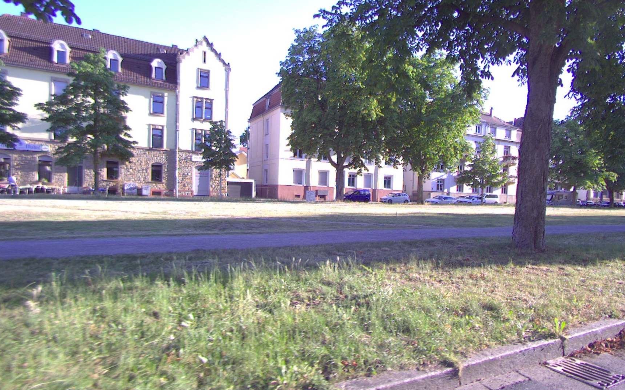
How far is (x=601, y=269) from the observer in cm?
660

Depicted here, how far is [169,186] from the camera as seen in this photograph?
40381mm

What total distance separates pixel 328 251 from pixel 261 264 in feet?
5.55

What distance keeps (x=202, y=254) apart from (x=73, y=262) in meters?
1.98

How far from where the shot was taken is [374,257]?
710 centimetres

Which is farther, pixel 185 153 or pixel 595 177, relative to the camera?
pixel 595 177

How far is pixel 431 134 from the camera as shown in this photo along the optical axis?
32399mm

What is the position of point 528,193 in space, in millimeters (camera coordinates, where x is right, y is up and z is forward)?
(4986, 29, 8052)

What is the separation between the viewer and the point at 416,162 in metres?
38.2

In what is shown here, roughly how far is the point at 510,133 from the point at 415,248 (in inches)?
2643

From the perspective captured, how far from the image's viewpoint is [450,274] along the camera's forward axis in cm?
584

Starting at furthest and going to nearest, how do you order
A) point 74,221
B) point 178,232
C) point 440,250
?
point 74,221
point 178,232
point 440,250

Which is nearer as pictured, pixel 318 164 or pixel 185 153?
pixel 185 153

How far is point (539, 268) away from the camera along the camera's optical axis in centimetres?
646

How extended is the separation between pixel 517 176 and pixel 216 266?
695 centimetres

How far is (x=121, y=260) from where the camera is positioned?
6.13 m

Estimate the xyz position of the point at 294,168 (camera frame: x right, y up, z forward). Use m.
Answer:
(-2.31, 3.37, 46.80)

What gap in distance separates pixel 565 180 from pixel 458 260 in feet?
180

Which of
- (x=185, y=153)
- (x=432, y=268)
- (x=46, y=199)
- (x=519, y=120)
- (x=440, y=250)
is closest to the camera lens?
(x=432, y=268)

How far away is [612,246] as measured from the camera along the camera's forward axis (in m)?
8.95

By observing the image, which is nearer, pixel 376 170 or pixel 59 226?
pixel 59 226

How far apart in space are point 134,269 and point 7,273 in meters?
1.58

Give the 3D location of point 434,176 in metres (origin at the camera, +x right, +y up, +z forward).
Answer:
(19.79, 2.86, 57.25)
